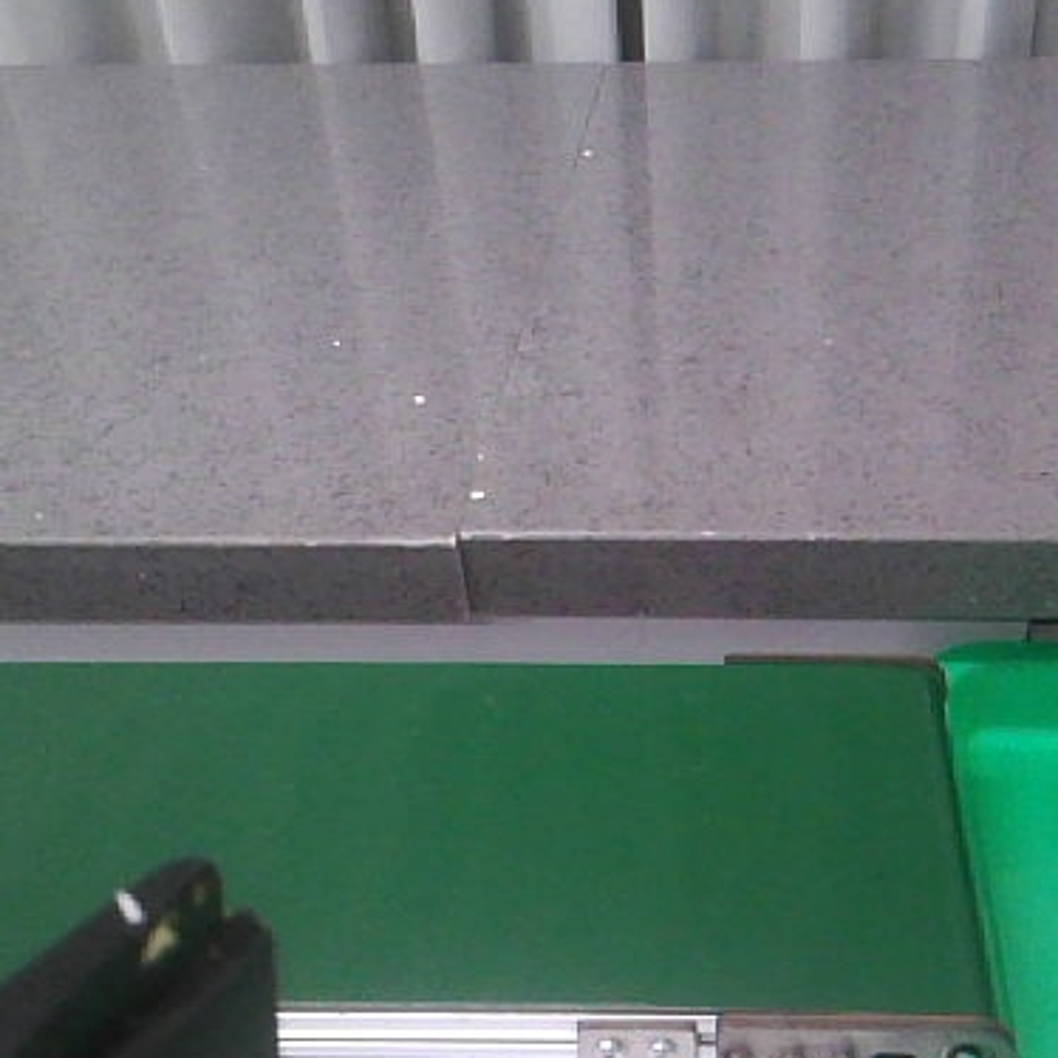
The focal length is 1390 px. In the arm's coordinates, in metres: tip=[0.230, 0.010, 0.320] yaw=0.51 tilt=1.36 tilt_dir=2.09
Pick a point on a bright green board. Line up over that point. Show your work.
Bright green board: at (510, 838)
Spot straight below the gripper: below the image
Gap right in the image ≈ -0.071 m
Gap up in the image ≈ 0.241 m
Image right, in the arm's axes = (cos(yaw), sin(yaw)) = (cos(0.51), sin(0.51)) = (0.873, 0.488)
Image up, in the arm's axes = (-sin(yaw), cos(yaw)) = (-0.488, 0.873)
Move = gap right · image right + gap up · image up = -0.071 · (0.873, 0.488) + 0.241 · (-0.488, 0.873) = (-0.180, 0.176) m
Target = tip + move = (0.230, 0.010) + (-0.180, 0.176) = (0.050, 0.186) m
Length of the move = √((-0.180)² + 0.176²) = 0.252 m
Lined up before the move (within 0.02 m)? 0.252 ≥ 0.02, so no
